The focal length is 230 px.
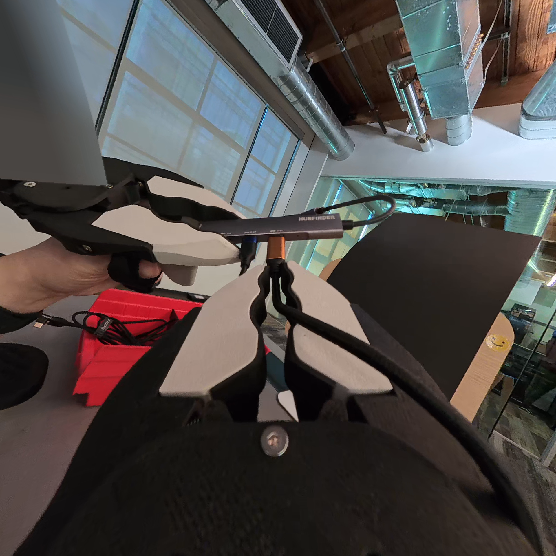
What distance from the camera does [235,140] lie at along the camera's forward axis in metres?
3.02

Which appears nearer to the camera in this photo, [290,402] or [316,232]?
[316,232]

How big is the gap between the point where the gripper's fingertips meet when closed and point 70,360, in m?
0.44

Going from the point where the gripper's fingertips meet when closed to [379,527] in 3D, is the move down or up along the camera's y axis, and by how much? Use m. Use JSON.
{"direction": "down", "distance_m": 0.049}

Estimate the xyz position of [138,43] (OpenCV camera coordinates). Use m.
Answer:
(-1.284, -2.160, 2.144)

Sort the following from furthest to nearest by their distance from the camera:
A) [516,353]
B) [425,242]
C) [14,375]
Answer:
[516,353]
[425,242]
[14,375]

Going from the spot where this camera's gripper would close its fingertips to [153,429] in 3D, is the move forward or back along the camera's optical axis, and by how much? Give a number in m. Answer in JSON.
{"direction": "back", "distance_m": 0.090}

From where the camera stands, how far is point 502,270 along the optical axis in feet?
1.33

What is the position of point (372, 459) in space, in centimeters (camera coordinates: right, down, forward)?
(1.9, 3.7, 4.7)

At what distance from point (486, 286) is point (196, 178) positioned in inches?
121.22

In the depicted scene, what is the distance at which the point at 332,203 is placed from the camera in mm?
4728

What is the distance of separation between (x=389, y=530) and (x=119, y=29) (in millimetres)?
3299

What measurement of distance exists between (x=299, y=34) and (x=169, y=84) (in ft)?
4.45

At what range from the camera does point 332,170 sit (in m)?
3.52

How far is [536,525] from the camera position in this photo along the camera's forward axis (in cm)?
154.3

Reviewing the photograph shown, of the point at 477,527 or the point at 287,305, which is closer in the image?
the point at 477,527

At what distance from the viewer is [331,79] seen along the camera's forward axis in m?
3.09

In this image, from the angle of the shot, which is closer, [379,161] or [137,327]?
[137,327]

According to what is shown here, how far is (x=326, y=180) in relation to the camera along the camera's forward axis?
12.353ft

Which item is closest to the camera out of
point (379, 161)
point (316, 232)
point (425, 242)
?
point (316, 232)

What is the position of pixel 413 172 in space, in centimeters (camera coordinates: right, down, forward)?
(157.9, -122.3, 271.0)

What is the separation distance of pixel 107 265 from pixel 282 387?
0.49 meters

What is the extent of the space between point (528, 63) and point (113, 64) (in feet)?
12.33

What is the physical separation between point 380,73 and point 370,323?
384.0 centimetres

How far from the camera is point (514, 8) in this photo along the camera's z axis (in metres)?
1.81

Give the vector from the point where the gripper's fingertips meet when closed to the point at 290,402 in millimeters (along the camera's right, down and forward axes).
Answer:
(29, 277, 362)

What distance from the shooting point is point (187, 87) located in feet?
8.20
